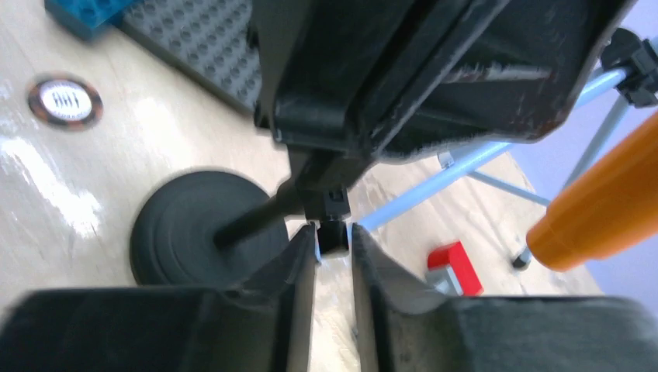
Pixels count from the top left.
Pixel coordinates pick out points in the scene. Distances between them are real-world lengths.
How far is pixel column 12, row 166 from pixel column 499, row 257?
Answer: I'd say 542mm.
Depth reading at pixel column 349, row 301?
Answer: It's 310mm away.
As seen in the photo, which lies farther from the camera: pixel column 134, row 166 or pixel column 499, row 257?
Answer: My answer is pixel column 499, row 257.
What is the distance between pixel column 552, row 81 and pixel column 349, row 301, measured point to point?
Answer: Best guess: 261mm.
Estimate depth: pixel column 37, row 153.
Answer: Approximately 208mm.
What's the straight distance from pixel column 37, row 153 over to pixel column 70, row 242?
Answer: 60mm
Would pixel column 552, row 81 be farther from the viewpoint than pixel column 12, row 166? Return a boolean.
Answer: False
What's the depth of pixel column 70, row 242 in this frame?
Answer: It's 202mm away.
